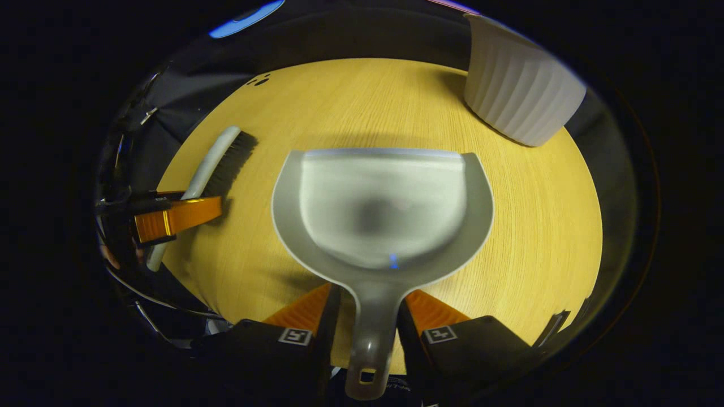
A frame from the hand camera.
Estimate depth: the spot at pixel <507, 150>. Answer in centimeters.
Answer: 19.3 cm
How far does the camera sit from the spot at pixel <512, 265>? Answer in centimeters.
Answer: 14.6 cm
Please tell me the depth of the spot at pixel <257, 275> as seen from the camera. Answer in centimeters.
Answer: 17.9 cm
What's the z-distance of the spot at pixel <399, 127> from the camera? Answer in centimeters.
Answer: 22.3 cm
How far off is the spot at pixel <393, 222> from whoever took this picture? Answer in centimeters.
Answer: 17.4 cm
What depth would a depth sensor at the camera report for the spot at pixel <427, 197>? Answer in centimeters.
Answer: 17.4 cm
Estimate the distance that separates the spot at pixel <393, 222> and the spot at pixel <507, 150>. Answer in centimeters.
Answer: 22.0 cm
